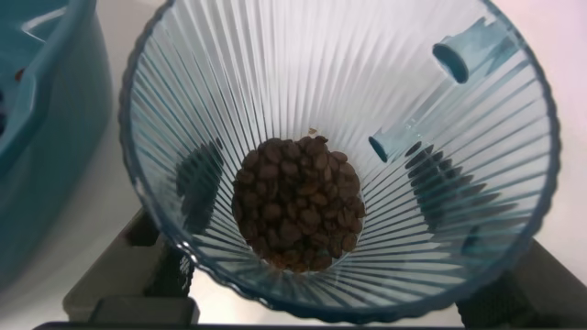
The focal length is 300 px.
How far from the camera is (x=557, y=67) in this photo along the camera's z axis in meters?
0.205

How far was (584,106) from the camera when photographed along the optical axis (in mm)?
195

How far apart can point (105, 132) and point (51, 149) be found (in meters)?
0.064

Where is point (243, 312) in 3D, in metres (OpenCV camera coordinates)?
(-0.022, 0.068, 0.139)

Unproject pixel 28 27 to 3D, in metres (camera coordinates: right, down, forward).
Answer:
(-0.162, -0.087, 0.182)

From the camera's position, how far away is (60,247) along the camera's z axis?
0.474 feet

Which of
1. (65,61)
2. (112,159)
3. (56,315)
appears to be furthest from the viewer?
(112,159)

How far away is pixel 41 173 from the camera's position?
106 mm

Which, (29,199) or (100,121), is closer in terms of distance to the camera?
(29,199)

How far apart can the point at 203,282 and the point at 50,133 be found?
0.290 ft

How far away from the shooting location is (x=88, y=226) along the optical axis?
14.9cm

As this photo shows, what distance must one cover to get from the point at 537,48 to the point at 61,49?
0.280 metres

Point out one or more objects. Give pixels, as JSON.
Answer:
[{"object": "cup", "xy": [304, 82]}]

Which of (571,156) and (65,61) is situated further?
(571,156)

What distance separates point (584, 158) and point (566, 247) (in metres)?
0.061

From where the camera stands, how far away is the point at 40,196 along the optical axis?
11.5 centimetres

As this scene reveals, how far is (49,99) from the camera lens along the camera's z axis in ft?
0.299

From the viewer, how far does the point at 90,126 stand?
138 mm
